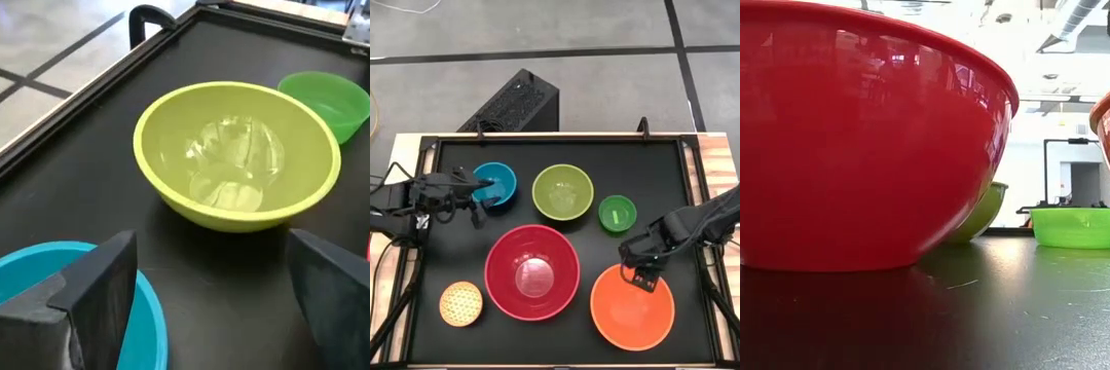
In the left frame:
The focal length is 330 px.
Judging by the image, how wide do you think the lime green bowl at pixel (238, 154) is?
19.0 centimeters
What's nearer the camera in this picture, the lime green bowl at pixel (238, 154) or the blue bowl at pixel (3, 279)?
The blue bowl
